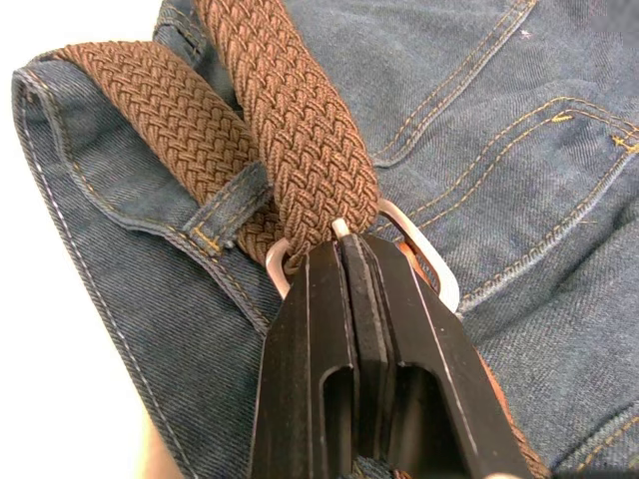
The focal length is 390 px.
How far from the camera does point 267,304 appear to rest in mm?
115

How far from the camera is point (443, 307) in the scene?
0.07 meters

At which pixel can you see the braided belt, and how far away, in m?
(301, 120), 0.100 m

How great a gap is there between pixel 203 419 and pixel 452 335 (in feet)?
0.24

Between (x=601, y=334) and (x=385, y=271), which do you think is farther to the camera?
(x=601, y=334)

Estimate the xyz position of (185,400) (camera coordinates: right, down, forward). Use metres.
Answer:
(-0.036, 0.046, 0.106)

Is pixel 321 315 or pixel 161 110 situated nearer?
pixel 321 315

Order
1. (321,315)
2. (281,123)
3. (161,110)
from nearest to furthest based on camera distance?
(321,315) < (281,123) < (161,110)

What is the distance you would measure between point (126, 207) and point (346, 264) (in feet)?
0.30

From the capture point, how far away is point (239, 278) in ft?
0.39

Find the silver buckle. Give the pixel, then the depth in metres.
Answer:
(424, 254), 0.097 metres

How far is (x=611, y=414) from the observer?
3.97 inches

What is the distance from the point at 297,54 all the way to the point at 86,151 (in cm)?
8.4

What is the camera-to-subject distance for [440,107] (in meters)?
0.17

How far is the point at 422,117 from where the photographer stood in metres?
0.17

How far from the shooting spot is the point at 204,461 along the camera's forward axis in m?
0.10

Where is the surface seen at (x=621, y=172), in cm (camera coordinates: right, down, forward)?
(11.4, -2.2, 14.5)

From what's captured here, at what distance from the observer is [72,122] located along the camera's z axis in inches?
5.15

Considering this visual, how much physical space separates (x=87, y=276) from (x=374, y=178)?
0.10m
